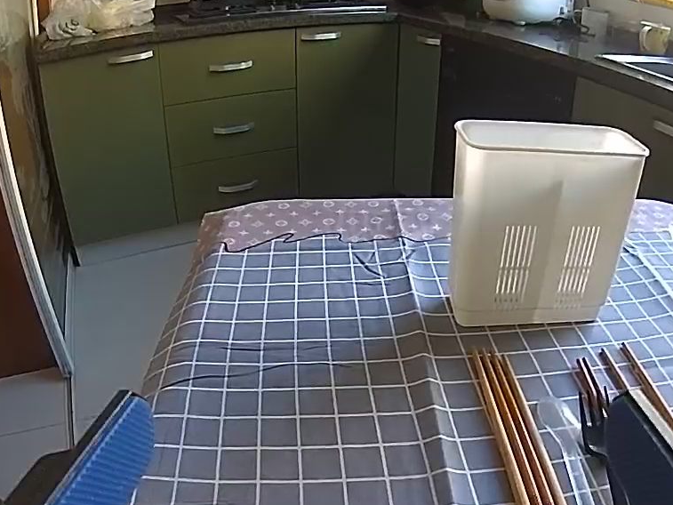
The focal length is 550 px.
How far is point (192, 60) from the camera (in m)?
1.641
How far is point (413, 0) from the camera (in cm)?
200.8
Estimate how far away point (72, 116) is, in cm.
154.2
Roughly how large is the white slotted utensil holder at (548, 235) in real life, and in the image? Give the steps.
True span ≈ 16.6 cm
Edge pixels: (543, 324), (552, 124)
Span in the image = √((552 - 543)² + (324 - 124)²) = 200 px
